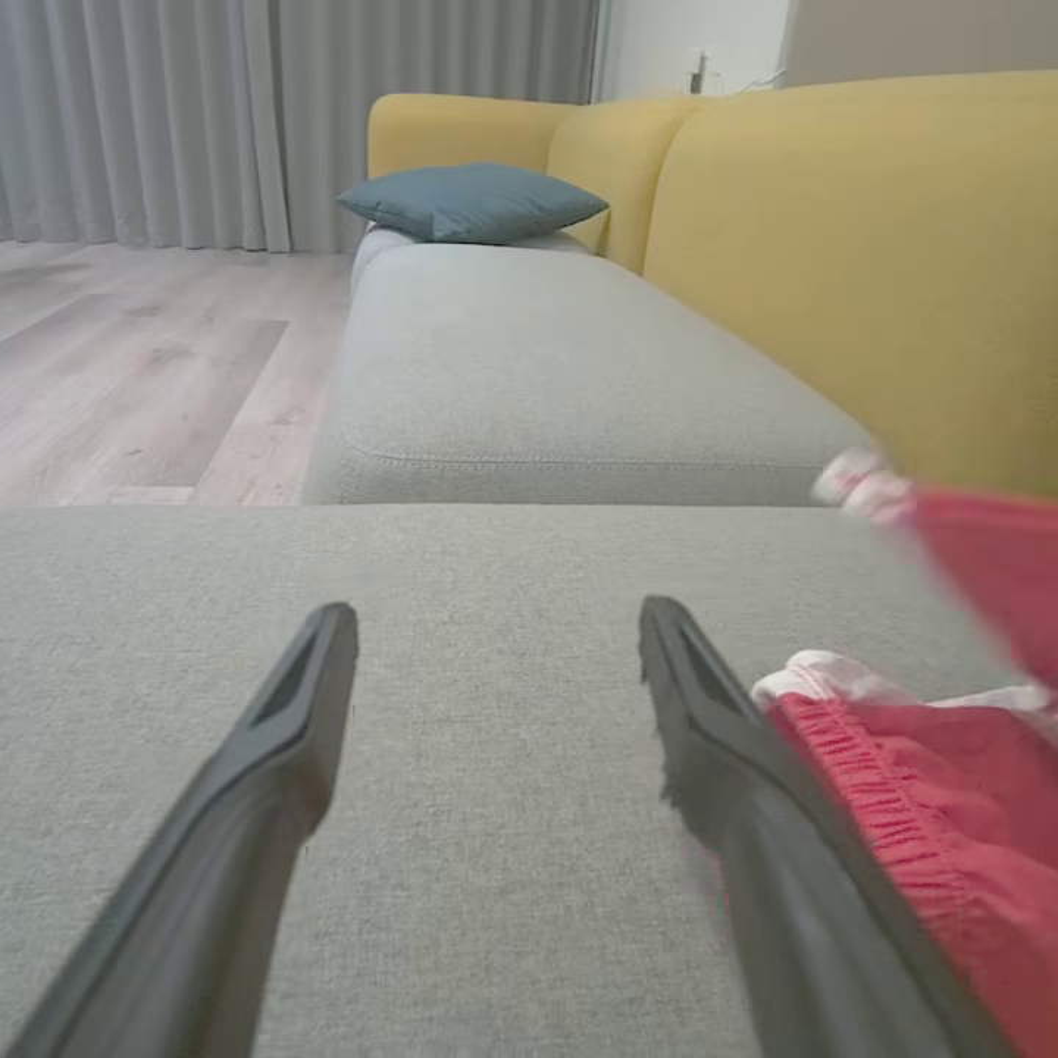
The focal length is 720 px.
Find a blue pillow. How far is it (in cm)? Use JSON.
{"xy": [444, 203], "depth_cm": 156.2}
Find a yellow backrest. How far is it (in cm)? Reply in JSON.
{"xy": [1052, 262], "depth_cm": 57.1}
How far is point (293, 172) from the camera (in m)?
3.32
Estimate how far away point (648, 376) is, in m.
0.73
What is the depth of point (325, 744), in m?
0.08
